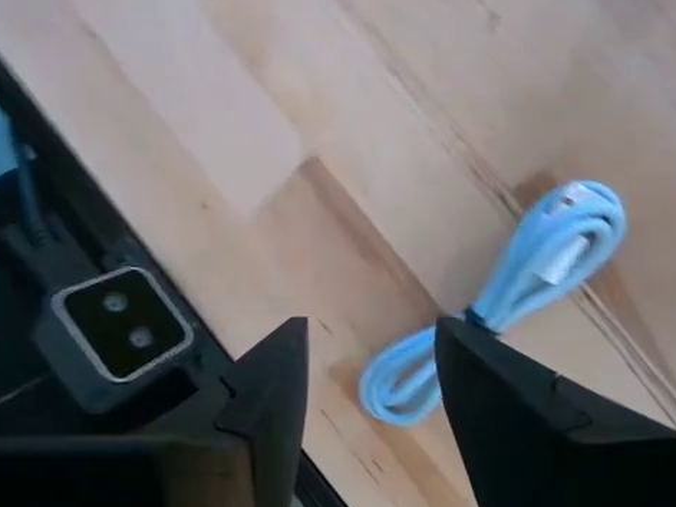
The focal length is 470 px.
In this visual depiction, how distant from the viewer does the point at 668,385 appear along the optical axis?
0.15 meters

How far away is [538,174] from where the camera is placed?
14.9 centimetres

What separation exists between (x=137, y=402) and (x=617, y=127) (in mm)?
200

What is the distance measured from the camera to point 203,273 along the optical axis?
0.21 metres

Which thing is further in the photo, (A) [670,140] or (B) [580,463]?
(A) [670,140]

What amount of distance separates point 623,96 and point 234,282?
160 mm

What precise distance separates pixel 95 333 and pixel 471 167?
0.493 ft

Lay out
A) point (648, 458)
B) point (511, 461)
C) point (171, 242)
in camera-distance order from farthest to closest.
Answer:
point (171, 242), point (511, 461), point (648, 458)

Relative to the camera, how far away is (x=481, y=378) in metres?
0.08

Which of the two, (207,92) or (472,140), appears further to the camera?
(207,92)

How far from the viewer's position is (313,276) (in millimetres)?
191

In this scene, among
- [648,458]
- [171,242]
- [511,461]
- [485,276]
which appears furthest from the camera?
[171,242]

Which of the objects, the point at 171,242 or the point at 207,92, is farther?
the point at 171,242

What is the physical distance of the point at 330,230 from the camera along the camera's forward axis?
183 mm

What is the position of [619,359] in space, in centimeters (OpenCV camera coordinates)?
(9.3, 3.5, 15.3)

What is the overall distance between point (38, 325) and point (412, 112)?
0.532 ft

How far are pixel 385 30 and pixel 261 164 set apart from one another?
6.8cm

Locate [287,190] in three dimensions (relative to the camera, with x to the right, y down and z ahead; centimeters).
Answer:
(-2.0, -2.5, 18.6)

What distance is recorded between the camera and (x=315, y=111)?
0.567 feet

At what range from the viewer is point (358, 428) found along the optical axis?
0.20 meters

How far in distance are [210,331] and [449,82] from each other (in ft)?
0.49

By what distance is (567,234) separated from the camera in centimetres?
13.7

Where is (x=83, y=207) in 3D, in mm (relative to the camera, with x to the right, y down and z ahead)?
(-119, -22, 216)
